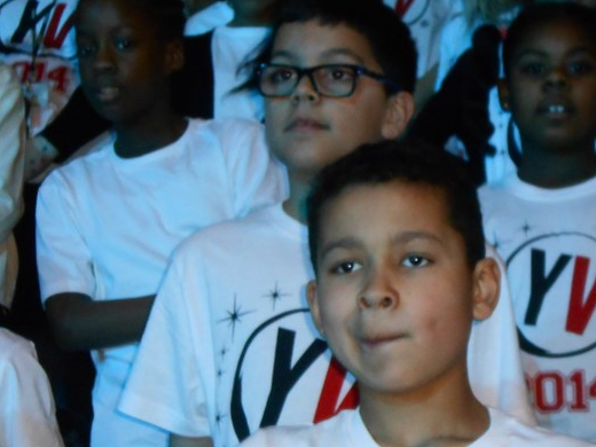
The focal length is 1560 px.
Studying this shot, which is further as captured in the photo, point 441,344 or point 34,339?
point 34,339

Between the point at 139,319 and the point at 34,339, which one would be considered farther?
the point at 34,339

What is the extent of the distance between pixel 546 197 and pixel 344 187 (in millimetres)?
1118

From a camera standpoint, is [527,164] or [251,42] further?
[251,42]

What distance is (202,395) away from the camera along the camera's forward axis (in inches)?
116

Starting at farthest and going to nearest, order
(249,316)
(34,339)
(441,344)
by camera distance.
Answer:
(34,339) → (249,316) → (441,344)

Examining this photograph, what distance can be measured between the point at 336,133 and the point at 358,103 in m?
0.08

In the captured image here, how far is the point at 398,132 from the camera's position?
323 centimetres

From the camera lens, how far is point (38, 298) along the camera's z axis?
4.55 m

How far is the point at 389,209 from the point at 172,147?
131 centimetres

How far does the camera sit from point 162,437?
3349 mm

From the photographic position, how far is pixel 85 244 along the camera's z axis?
3573 millimetres

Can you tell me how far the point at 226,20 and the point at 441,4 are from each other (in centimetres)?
111

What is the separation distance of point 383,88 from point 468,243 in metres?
0.76

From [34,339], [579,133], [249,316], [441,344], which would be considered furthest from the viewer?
[34,339]

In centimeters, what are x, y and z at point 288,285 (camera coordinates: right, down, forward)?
(-2, 12, 289)

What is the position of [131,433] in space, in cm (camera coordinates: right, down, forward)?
(-36, 45, 336)

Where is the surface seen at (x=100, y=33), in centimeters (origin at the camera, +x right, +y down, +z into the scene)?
(-48, -46, 378)

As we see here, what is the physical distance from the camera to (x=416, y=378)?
233 cm

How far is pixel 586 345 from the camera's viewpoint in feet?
10.9

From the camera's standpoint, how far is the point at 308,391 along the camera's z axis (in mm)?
2811

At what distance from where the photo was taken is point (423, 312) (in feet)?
7.67

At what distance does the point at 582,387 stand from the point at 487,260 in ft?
2.88
